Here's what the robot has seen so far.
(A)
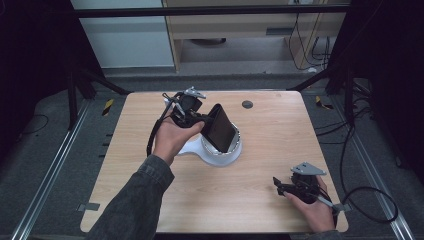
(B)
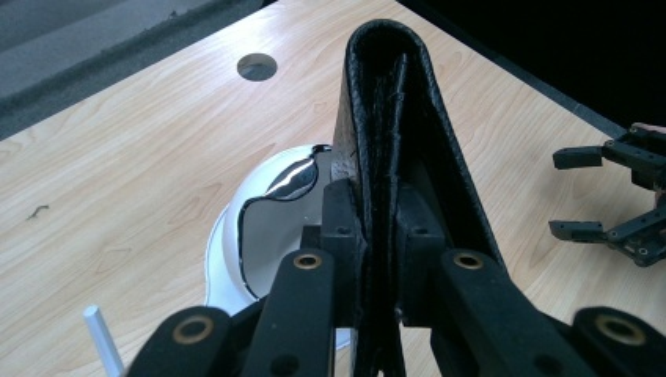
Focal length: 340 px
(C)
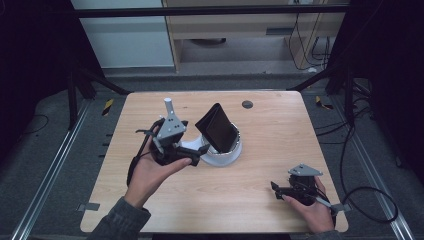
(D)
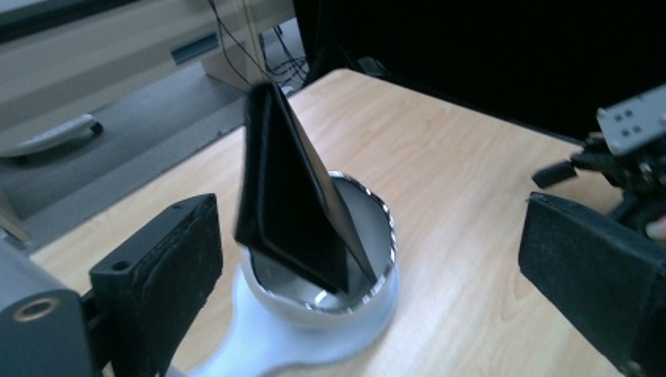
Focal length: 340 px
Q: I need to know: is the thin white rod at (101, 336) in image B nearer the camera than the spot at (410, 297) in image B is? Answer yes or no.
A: No
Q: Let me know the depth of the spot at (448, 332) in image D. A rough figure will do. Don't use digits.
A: Thirty-one centimetres
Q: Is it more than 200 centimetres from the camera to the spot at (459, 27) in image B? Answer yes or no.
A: No
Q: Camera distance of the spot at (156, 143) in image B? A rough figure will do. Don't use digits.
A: Thirty-six centimetres
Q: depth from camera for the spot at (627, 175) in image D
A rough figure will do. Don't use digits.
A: Thirty-one centimetres
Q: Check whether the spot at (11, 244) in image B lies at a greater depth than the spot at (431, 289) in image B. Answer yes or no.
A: Yes
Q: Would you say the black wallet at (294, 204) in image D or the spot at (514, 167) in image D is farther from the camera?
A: The spot at (514, 167) in image D
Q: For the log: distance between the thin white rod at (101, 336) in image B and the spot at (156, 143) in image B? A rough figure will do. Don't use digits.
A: Twenty-three centimetres
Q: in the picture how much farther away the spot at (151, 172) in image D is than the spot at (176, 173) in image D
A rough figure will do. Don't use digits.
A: Ninety-four centimetres
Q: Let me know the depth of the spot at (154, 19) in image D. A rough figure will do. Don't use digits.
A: One hundred twenty centimetres
